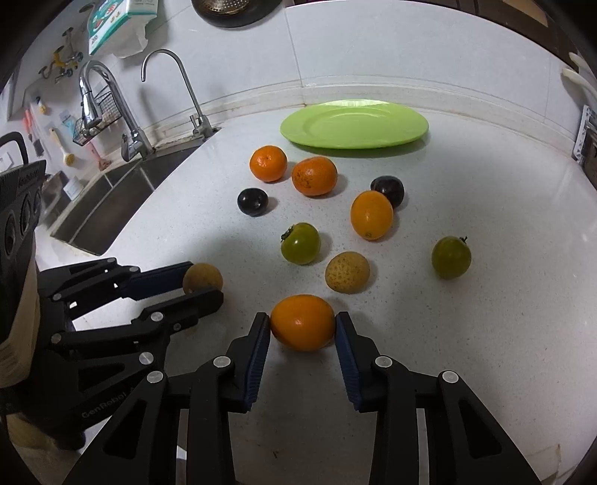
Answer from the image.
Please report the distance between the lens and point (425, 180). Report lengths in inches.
~7.8 in
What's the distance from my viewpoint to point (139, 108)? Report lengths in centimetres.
~47.9 cm
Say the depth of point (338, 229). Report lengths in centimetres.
~17.7 cm
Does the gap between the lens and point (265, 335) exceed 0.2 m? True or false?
false
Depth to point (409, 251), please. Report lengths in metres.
~0.152 m
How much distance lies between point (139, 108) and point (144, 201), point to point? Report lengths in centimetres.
~45.4 cm
